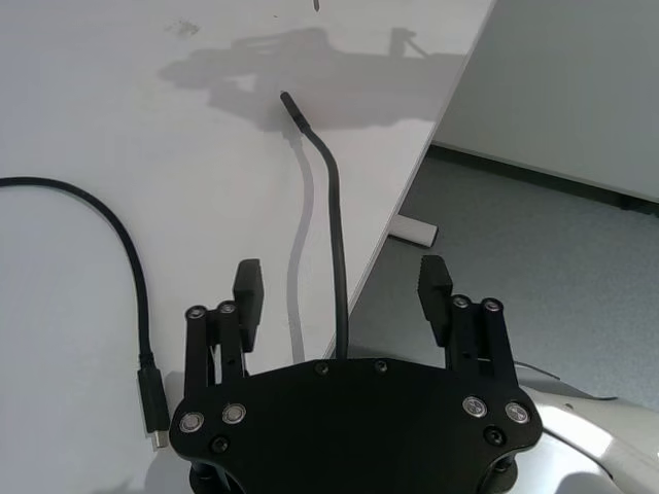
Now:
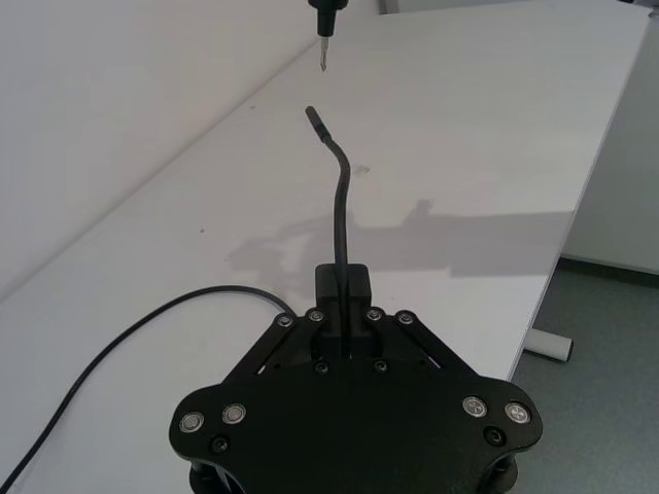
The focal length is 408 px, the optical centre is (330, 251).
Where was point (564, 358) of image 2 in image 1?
[429, 244]
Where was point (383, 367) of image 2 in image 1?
on the gripper
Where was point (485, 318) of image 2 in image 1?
[326, 245]
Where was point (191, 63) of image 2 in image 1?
out of view
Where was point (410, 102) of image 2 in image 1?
out of view
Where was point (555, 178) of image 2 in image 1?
[427, 60]
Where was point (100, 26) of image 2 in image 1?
out of view
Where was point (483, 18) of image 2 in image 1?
out of view
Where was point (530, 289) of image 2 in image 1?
[383, 207]
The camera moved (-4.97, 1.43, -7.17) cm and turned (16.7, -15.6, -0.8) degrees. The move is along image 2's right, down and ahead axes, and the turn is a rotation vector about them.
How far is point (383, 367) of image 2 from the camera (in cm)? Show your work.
Same point in image 1: it moves with the camera, so can't triangulate
Depth by eye: about 11.4 cm
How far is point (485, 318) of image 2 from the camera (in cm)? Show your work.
Same point in image 1: (326, 245)
Lens distortion: small
Corrected for the turn = (326, 245) rotated by (-16.7, 15.6, 0.8) degrees = (442, 370)
Shift in y = 370 - 318 = 52 px
Pixels from centre = 370 - 251 = 119 px
Depth = (focal length * move down - pixels from centre * move ahead) / shift = (408 * 1.43 - 119 * (-7.17)) / 52 = (583.44 - (-853.23)) / 52 = 1436.67 / 52 = 27.6 cm
